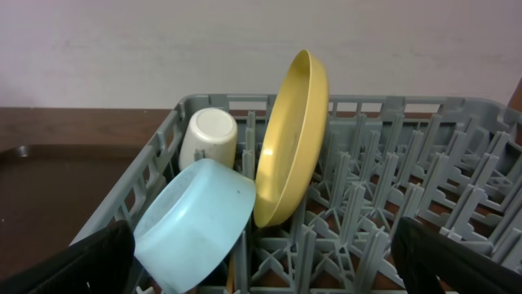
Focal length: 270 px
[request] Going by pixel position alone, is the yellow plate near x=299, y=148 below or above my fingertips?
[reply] above
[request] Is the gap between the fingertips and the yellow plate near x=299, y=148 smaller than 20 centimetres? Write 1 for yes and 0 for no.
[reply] 1
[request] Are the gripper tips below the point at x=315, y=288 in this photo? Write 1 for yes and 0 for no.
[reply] 0
